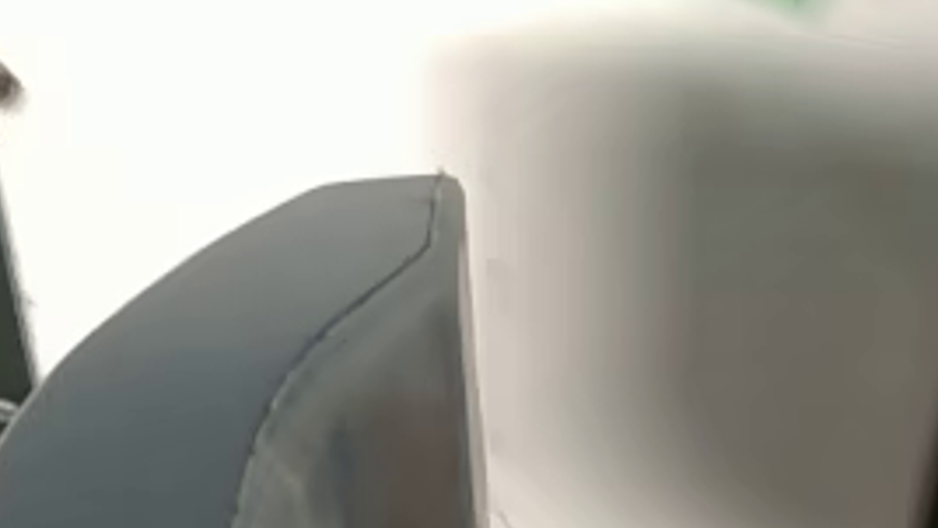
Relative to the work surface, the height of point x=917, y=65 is 0.0 inches.
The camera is 8.0 inches above the work surface.
